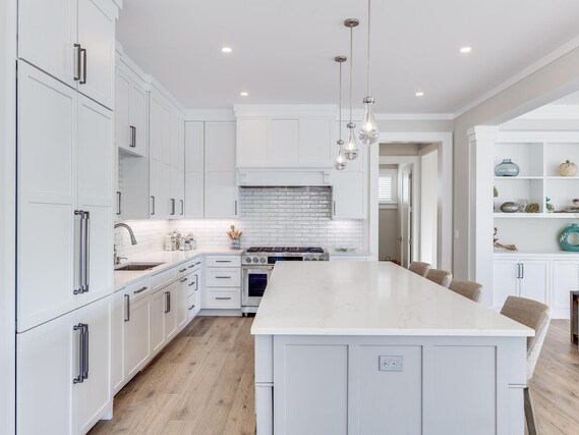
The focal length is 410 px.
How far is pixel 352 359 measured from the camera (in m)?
1.72

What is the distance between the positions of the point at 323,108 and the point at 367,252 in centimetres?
198

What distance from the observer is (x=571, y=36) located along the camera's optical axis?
325cm

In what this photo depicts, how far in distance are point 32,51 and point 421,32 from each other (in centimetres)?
266

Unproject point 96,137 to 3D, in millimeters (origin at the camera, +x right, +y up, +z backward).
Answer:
(-1130, 470, -2388)

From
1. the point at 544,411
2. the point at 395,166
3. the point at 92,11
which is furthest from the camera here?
the point at 395,166

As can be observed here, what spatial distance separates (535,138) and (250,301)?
442 centimetres

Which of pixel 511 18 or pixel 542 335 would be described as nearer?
pixel 542 335

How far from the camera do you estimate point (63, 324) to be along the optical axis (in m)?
2.06

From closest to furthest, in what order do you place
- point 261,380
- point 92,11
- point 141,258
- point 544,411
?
point 261,380 → point 92,11 → point 544,411 → point 141,258

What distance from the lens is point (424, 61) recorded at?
149 inches

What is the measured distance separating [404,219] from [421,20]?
230 inches

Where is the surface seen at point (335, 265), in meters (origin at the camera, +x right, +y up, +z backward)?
(0.42, -0.44, -3.82)

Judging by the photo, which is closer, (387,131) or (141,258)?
(141,258)

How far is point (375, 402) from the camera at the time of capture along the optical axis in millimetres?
1726

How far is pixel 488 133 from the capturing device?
16.4 ft

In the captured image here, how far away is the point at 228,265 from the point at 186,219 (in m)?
0.99

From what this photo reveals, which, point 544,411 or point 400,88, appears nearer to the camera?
point 544,411

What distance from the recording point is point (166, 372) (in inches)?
137

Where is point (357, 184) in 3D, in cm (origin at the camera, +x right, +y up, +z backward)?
(93, 45, -564)

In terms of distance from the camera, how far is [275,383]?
5.59 feet

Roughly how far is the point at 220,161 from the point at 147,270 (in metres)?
2.50

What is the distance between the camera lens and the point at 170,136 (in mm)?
4969
